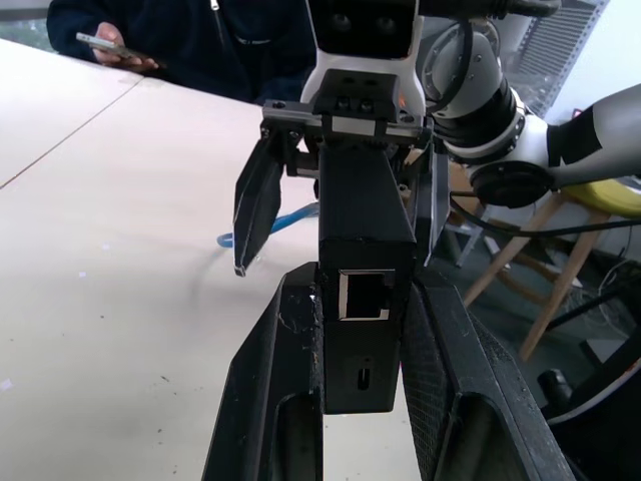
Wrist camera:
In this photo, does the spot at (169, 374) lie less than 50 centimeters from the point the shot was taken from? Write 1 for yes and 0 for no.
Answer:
1
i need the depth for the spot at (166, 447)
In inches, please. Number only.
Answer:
7.7
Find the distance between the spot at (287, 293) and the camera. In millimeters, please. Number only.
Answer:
81
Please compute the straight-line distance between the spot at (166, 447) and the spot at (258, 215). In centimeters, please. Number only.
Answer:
13.0
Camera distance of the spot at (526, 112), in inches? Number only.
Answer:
12.3
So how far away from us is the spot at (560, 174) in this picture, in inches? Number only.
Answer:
12.3
